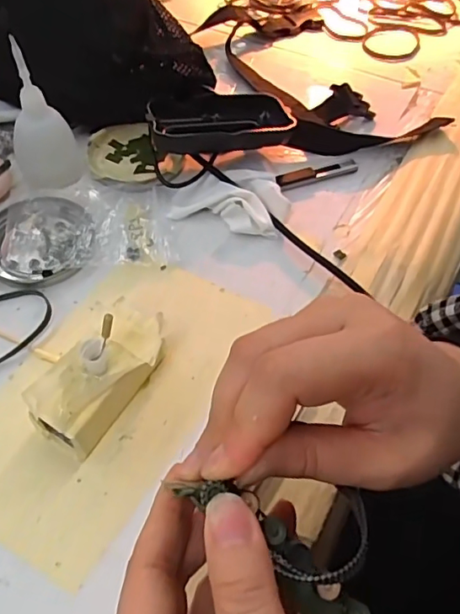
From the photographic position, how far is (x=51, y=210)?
38.6cm

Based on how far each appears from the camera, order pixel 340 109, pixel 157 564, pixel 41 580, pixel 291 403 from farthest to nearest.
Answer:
pixel 340 109 > pixel 41 580 > pixel 157 564 > pixel 291 403

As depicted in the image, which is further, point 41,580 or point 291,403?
point 41,580

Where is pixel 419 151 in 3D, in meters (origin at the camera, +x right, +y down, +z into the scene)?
(0.149, -0.124, 0.430)

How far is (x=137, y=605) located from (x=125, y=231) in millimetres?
248

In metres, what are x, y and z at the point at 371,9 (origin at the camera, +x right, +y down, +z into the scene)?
(0.147, -0.314, 0.564)

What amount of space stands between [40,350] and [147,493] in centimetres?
11.0

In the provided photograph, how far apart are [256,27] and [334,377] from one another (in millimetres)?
468

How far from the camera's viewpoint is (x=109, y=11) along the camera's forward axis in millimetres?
396

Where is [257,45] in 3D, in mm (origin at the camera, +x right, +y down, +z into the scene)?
(26, -263, 529)

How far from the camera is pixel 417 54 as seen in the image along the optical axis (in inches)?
20.51

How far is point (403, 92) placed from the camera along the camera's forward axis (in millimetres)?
490

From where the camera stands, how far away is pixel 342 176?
16.58 inches

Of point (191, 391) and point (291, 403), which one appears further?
point (191, 391)

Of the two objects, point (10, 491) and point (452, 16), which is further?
point (452, 16)

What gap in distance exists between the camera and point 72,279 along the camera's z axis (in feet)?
1.148

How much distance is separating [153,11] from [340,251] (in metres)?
0.254

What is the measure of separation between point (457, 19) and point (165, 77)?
340mm

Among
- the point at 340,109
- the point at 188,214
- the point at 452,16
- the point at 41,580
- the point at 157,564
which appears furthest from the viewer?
the point at 452,16

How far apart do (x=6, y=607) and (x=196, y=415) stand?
13.0cm

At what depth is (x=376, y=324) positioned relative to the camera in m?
0.189

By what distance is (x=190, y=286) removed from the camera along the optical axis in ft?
1.175

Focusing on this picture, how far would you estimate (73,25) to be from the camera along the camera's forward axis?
0.399 m
